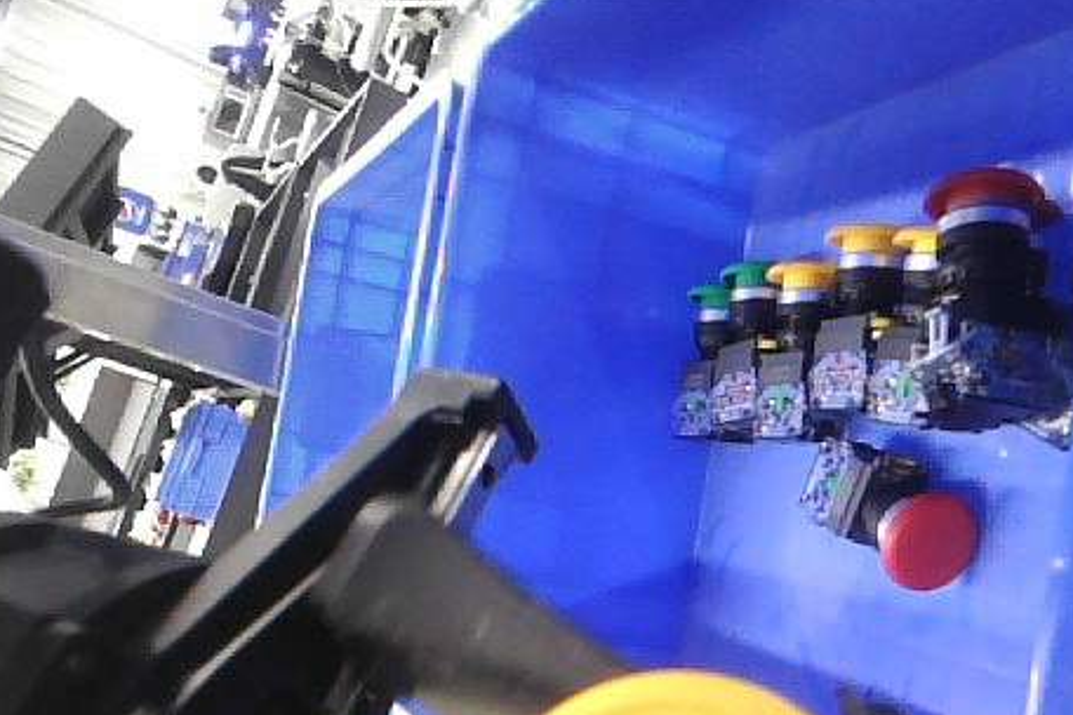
Would you mind estimating how wide the red cap at pixel 928,539 is, in cm? 3.5 centimetres
How far off is the red cap at pixel 928,539 from whoever took this picture, in cm? 41.7 centimetres
